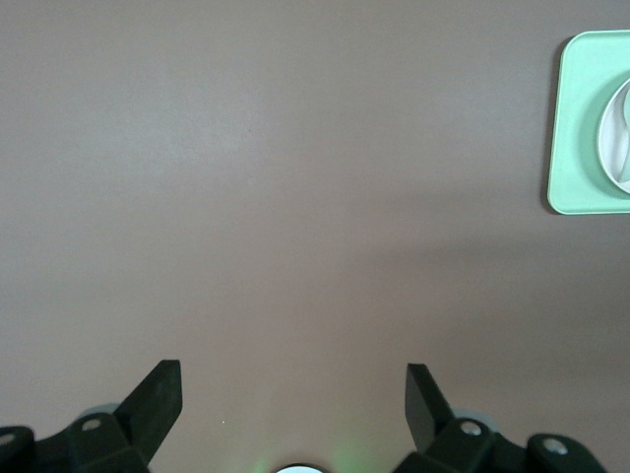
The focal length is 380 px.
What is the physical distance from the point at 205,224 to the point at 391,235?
0.982 feet

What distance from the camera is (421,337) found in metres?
0.650

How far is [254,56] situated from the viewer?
0.561 m

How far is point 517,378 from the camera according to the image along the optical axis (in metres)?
0.665

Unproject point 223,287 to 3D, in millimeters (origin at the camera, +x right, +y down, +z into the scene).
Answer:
(-156, 77, 633)

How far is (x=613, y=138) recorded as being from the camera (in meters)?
0.571

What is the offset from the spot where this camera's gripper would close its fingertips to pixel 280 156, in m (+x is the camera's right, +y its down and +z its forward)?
(-0.049, -0.193, 0.426)

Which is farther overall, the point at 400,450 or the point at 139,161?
the point at 400,450

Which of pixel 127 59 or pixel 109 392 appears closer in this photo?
pixel 127 59

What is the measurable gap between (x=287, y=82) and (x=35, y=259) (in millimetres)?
502

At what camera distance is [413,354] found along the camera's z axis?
0.656 metres

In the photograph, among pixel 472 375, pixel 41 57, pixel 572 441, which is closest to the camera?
pixel 572 441

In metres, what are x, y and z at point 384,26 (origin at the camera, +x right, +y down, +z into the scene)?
(0.097, -0.313, 0.553)

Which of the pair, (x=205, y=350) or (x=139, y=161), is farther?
(x=205, y=350)

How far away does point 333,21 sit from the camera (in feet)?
1.808

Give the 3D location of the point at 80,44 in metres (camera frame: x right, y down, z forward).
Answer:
(-0.351, -0.289, 0.558)

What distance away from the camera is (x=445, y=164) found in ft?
1.944

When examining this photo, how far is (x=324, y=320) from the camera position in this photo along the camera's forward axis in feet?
2.114

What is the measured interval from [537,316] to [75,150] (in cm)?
80.0

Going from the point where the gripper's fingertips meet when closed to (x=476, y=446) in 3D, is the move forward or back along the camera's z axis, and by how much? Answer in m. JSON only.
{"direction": "back", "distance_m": 0.066}

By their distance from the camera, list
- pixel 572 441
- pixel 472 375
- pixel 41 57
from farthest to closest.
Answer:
1. pixel 472 375
2. pixel 41 57
3. pixel 572 441

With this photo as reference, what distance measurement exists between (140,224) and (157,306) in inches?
5.60

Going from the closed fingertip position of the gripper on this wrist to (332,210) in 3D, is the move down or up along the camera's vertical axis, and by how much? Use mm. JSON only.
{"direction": "up", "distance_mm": 110}

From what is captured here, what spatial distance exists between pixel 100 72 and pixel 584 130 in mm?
738

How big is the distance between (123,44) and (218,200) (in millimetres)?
264

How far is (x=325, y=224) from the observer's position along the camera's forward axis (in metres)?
0.612

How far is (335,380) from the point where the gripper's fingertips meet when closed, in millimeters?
537
